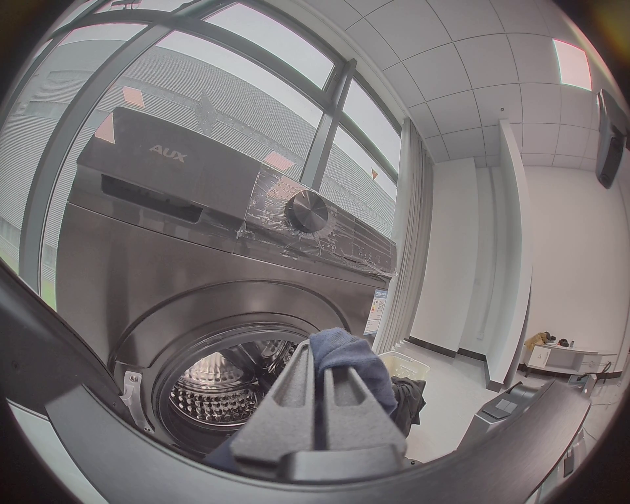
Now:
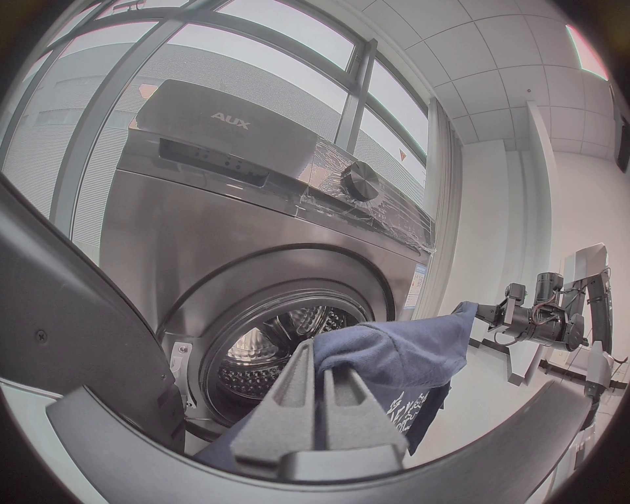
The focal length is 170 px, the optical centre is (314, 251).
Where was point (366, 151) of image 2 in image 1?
[339, 167]
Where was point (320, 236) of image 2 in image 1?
[262, 271]
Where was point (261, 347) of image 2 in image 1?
[224, 371]
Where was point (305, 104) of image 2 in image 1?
[280, 121]
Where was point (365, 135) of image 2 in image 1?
[340, 150]
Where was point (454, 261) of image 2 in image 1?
[425, 274]
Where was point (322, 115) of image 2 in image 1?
[295, 133]
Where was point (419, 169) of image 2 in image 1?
[390, 186]
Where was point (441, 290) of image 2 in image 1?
[414, 303]
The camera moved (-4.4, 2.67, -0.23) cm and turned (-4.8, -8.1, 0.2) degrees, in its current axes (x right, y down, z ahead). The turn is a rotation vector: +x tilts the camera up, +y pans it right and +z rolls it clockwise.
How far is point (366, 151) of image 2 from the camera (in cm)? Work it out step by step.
Match in image 1: (339, 167)
Lens distortion: too large to triangulate
Estimated depth ≈ 118.4 cm
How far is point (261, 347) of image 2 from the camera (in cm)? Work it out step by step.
Match in image 1: (224, 371)
Lens distortion: too large to triangulate
Estimated depth ≈ 52.3 cm
